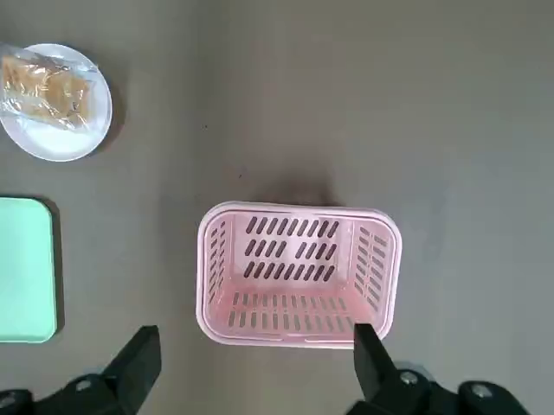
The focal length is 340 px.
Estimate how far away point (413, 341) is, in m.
0.639
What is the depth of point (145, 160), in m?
0.576
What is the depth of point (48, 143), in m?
0.565
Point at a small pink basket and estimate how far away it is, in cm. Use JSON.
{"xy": [289, 276], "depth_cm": 61.6}
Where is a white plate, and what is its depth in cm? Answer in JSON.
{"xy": [48, 143], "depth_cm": 56.5}
